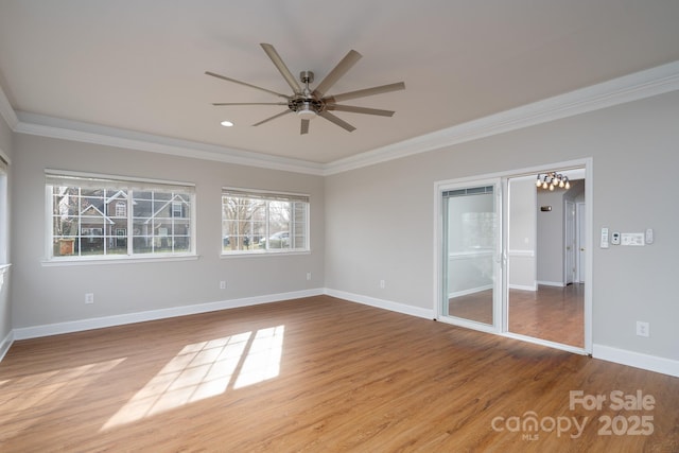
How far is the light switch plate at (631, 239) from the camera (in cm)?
311.1
